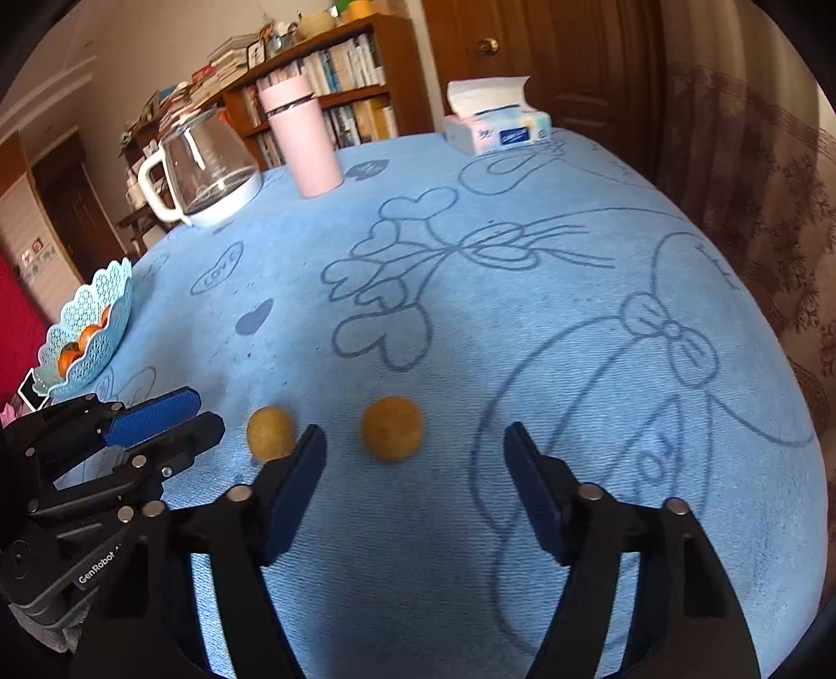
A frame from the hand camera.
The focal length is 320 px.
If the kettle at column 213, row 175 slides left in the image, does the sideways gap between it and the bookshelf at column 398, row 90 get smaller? No.
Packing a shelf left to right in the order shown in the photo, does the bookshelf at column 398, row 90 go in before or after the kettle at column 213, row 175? After.
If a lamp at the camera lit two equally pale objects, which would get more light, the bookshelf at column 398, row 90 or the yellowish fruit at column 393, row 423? The yellowish fruit.
